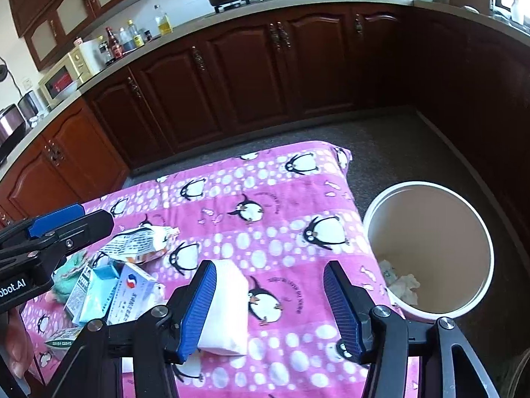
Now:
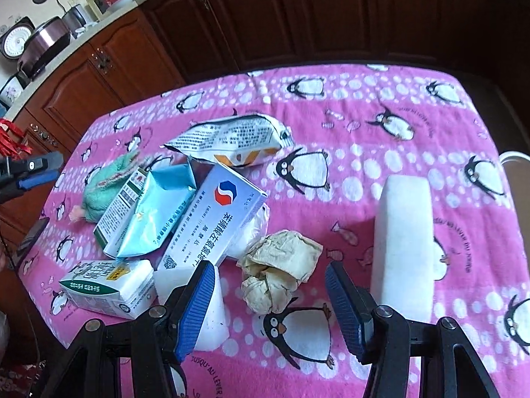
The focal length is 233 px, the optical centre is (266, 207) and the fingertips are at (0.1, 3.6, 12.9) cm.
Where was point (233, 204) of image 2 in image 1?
[136, 287]
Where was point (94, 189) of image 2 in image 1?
[60, 279]
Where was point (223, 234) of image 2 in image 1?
[133, 305]
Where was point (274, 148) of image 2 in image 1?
[154, 252]
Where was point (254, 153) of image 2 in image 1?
[145, 255]
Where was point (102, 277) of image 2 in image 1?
[72, 336]
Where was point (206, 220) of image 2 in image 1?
[124, 298]
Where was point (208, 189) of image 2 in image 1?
[123, 279]
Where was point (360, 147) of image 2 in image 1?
[221, 235]
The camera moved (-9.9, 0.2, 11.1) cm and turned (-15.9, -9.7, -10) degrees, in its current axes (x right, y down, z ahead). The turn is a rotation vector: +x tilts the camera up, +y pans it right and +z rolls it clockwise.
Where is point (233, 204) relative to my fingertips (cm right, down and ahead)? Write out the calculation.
In image 1: (136, 287)
Lens distortion: too large to triangulate
Depth ≈ 16.8 cm
Right of the camera = (x - centre x) * depth / focal length = (233 - 266) * 16.8 / 233 = -2.4 cm
Down from the camera = (y - centre y) * depth / focal length = (204 - 207) * 16.8 / 233 = -0.2 cm
From the fingertips = (right, down, depth) - fingertips = (-2.4, -0.2, 16.8) - (0.1, 3.6, 12.9) = (-2.5, -3.8, 3.9) cm
If I closed now, would that point be between the fingertips? no
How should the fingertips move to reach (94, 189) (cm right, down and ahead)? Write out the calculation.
In image 1: (60, 279)
Lens distortion: too large to triangulate
Depth ≈ 24.5 cm
Right of the camera ≈ -22.6 cm
Down from the camera ≈ -2.5 cm
From the fingertips = (right, down, depth) - fingertips = (-22.6, -2.5, 24.5) - (0.1, 3.6, 12.9) = (-22.7, -6.1, 11.6) cm
If I closed now, would that point be between the fingertips? no
